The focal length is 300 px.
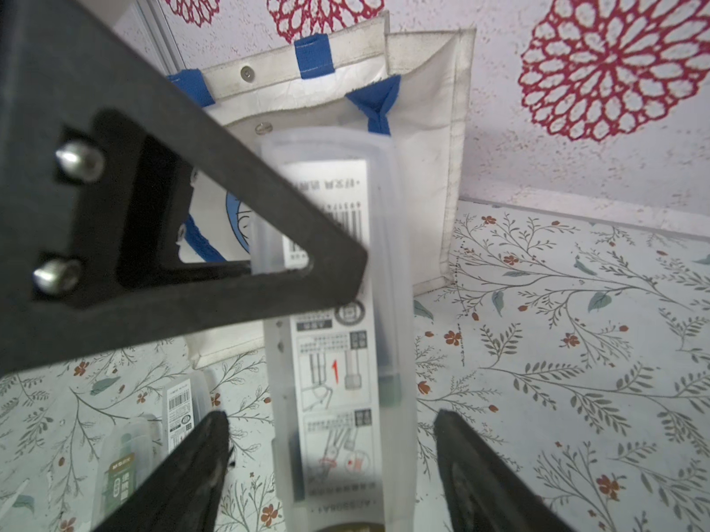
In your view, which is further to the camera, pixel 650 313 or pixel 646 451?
pixel 650 313

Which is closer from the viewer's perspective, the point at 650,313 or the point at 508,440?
the point at 508,440

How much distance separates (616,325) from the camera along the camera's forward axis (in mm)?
314

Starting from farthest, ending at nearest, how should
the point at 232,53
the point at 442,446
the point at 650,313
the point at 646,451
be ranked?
the point at 232,53
the point at 650,313
the point at 646,451
the point at 442,446

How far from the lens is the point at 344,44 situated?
12.52 inches

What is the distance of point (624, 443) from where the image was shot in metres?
0.248

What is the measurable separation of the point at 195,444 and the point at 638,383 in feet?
1.154

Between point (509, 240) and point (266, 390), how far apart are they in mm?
349

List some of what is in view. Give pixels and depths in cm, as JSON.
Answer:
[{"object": "canvas bag", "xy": [431, 185], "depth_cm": 29.2}]

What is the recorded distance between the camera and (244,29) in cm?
50.1

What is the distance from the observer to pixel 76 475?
10.43 inches

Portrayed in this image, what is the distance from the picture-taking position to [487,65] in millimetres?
398

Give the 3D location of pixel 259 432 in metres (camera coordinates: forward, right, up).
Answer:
(0.276, -0.090, -0.146)

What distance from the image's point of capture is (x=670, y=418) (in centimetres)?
25.8

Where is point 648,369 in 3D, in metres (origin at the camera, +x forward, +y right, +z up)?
(0.284, 0.257, -0.085)

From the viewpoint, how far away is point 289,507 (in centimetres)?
8.5

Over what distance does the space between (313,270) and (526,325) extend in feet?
1.038

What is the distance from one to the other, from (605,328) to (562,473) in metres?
0.147
